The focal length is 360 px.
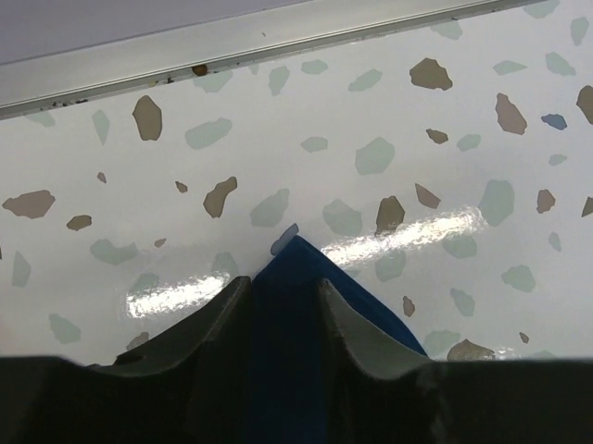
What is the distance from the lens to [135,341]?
0.490ft

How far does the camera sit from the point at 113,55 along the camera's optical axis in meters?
0.171

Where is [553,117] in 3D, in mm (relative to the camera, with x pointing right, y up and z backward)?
(116, 49, -165)

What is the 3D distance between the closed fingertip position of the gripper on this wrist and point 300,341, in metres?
0.025

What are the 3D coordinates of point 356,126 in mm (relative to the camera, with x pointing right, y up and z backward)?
(24, 44, -161)

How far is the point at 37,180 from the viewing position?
15.4 centimetres

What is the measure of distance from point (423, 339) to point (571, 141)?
11.3cm

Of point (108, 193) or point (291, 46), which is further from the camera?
point (291, 46)

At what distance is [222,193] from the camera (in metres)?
0.156

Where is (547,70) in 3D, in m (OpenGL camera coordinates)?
(0.114, 0.072, -0.167)

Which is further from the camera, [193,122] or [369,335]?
[193,122]

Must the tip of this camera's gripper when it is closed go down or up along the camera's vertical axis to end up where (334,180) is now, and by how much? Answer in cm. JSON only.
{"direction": "up", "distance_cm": 4.4}

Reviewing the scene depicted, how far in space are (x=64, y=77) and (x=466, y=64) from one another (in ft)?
0.618

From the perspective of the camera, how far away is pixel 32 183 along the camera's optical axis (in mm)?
154

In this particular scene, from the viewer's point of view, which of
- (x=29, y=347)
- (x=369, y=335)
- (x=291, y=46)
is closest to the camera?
(x=369, y=335)

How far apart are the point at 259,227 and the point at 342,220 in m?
0.036

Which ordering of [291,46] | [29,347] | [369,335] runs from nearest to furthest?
[369,335], [29,347], [291,46]

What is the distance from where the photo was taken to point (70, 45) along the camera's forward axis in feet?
0.565

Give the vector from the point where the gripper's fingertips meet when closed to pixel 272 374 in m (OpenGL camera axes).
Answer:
(-0.004, -0.037, 0.000)

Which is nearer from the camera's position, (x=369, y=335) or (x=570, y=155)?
(x=369, y=335)

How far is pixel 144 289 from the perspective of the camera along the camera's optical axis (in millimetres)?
151

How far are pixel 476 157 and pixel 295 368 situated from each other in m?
0.122

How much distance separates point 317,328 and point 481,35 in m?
0.154

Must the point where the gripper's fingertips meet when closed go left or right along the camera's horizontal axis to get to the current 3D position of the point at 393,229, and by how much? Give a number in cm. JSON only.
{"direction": "right", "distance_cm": 4.8}

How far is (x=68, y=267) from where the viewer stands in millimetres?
151

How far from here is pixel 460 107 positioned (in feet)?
0.536

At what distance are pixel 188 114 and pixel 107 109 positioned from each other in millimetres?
36
